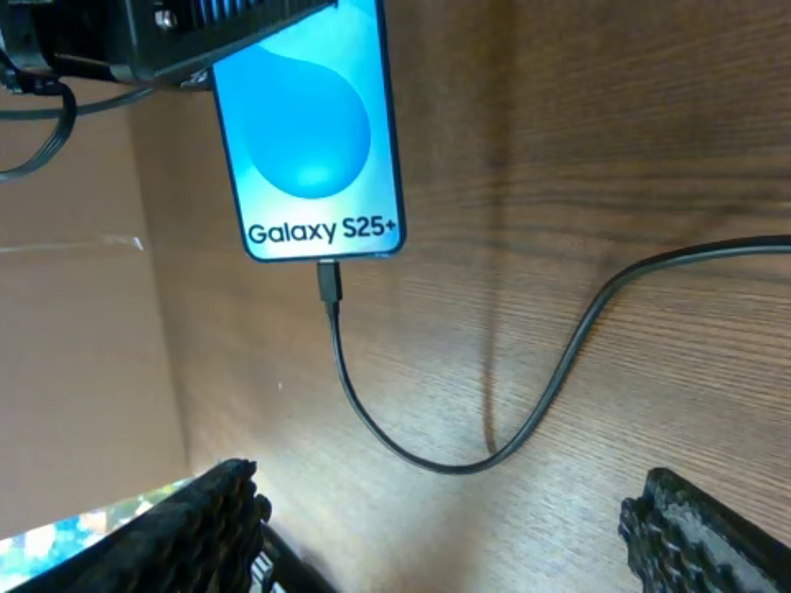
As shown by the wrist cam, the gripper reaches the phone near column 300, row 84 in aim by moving up.
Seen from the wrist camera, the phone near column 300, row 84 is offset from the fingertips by 6.3 cm to the left.
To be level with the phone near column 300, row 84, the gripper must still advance 16.3 cm.
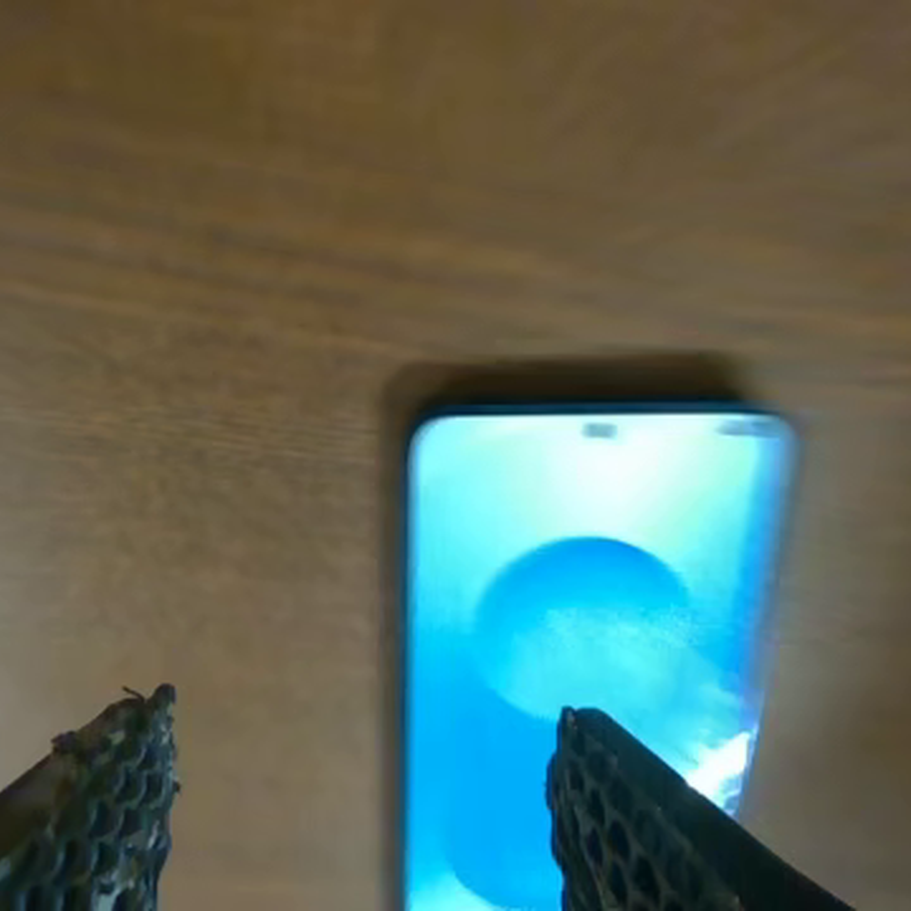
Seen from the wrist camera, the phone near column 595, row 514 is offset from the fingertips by 4.4 cm to the right.
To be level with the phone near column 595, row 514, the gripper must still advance 6.9 cm.
